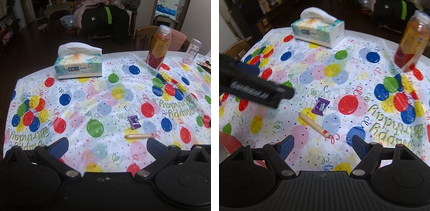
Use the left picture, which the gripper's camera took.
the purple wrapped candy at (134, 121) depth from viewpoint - 32.5 centimetres
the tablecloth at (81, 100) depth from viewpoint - 36.6 centimetres
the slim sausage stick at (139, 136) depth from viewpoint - 30.5 centimetres
